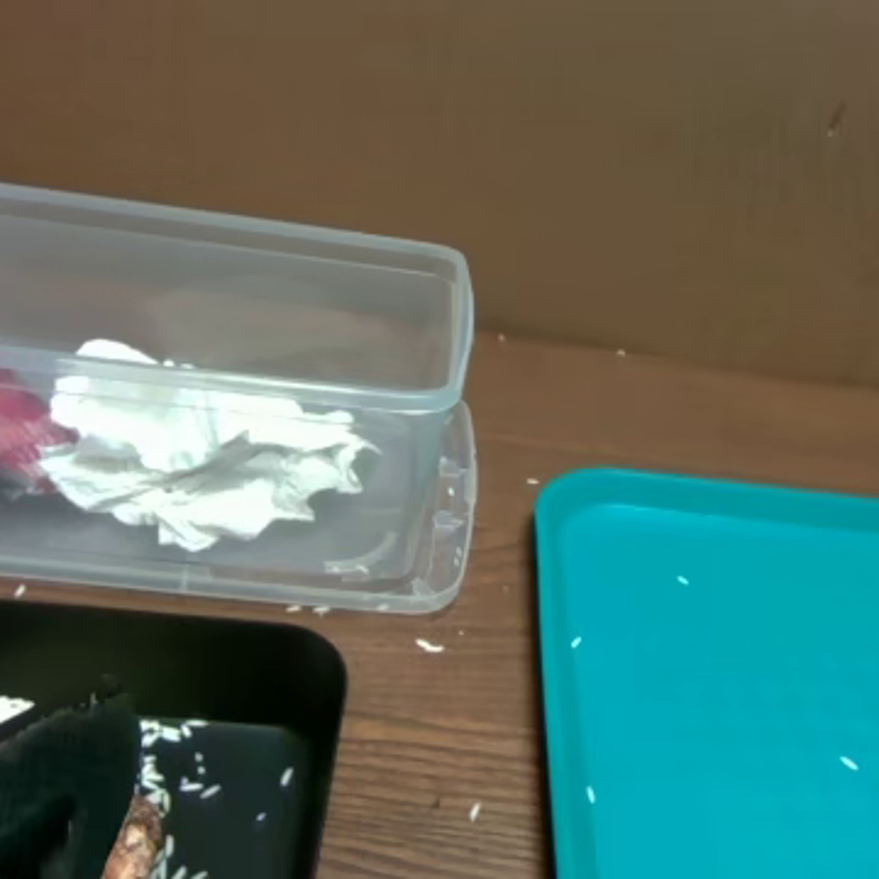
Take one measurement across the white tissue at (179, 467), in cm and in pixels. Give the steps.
True size ≈ 12.7 cm
Edge pixels: (50, 454), (359, 487)
Size in pixels = √((359 - 50)² + (487 - 454)²) = 311 px
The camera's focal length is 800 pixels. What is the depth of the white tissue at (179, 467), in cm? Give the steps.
Depth = focal length · true size / size in pixels = 800 · 12.7 / 311 = 32.7 cm
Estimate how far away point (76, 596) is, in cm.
31.5
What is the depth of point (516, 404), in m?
0.526
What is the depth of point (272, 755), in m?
0.267
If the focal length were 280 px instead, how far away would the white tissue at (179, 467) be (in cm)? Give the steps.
Depth = focal length · true size / size in pixels = 280 · 12.7 / 311 = 11.4 cm
